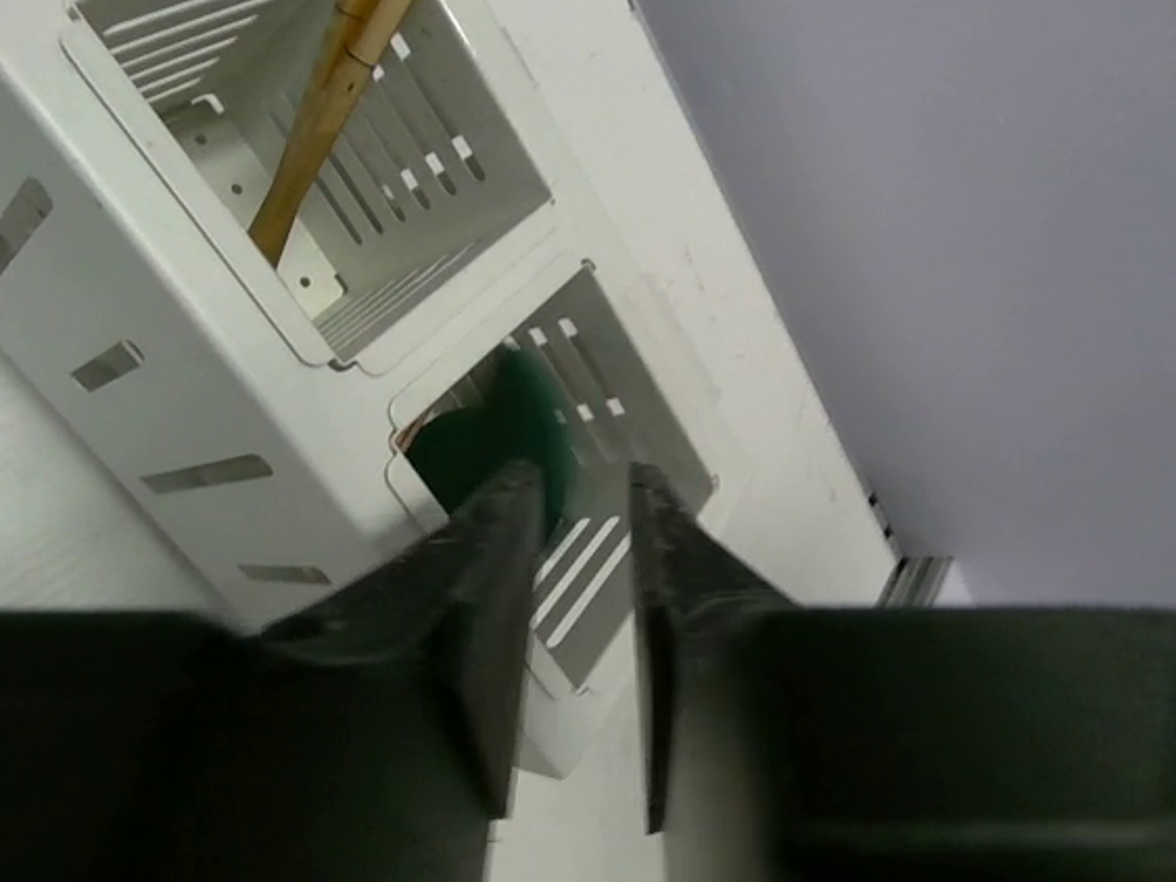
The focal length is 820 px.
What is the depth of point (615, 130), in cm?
42.1
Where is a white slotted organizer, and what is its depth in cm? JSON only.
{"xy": [245, 396], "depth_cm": 14.6}
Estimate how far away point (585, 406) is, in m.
0.24
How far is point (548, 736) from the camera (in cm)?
17.9
